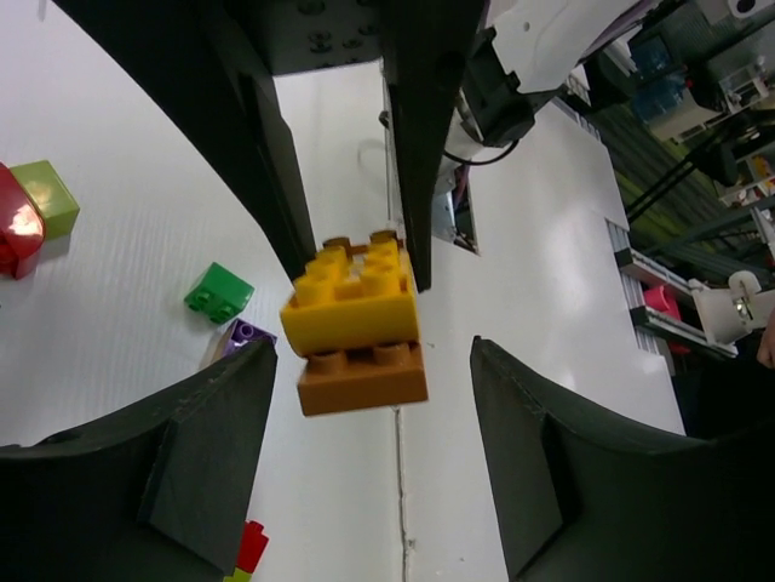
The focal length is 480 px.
Operator: Please identify which of the green block at x=39, y=178 and the orange-brown studded plastic brick at x=383, y=375 is closest to the gripper fingertips.
Robot: the orange-brown studded plastic brick
